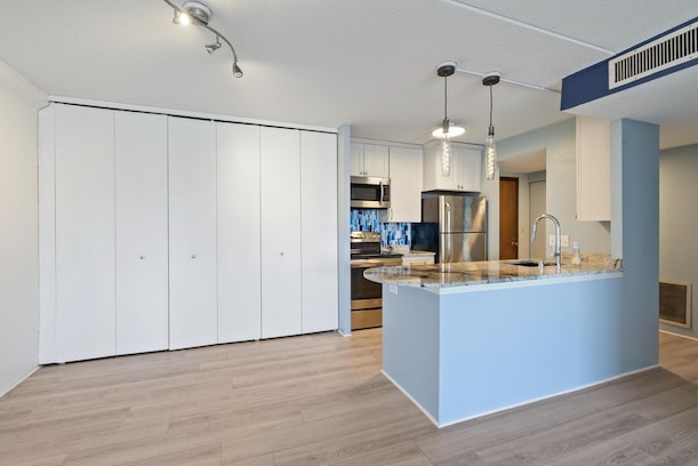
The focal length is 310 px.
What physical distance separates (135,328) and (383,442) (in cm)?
255

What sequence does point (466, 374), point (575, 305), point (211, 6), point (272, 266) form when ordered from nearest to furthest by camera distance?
point (211, 6)
point (466, 374)
point (575, 305)
point (272, 266)

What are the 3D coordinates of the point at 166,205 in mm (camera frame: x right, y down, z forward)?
(-1797, -275, 2975)

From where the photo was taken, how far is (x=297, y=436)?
1801 mm

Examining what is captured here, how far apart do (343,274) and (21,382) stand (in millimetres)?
2880

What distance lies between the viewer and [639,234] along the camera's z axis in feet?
8.47

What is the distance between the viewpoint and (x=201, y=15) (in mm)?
1589

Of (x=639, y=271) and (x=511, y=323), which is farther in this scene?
(x=639, y=271)

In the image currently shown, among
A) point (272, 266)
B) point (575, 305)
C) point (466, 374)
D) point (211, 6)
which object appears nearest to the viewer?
point (211, 6)

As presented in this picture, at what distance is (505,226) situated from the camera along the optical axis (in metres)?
5.20

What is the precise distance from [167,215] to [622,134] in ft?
13.3

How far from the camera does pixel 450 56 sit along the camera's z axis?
80.2 inches

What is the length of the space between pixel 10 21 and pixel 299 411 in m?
2.86

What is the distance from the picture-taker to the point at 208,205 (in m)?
3.11

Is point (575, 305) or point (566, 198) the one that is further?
point (566, 198)

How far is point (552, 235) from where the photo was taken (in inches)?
138

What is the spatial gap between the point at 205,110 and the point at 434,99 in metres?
2.19

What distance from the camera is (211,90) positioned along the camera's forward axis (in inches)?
101

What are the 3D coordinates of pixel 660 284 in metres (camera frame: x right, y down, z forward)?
(3.76, 0.63, 3.74)

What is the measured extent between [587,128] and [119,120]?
4298 millimetres

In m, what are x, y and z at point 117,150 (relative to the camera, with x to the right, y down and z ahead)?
(-2.16, -0.77, 2.82)

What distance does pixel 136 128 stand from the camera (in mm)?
2873

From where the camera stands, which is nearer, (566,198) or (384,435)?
(384,435)
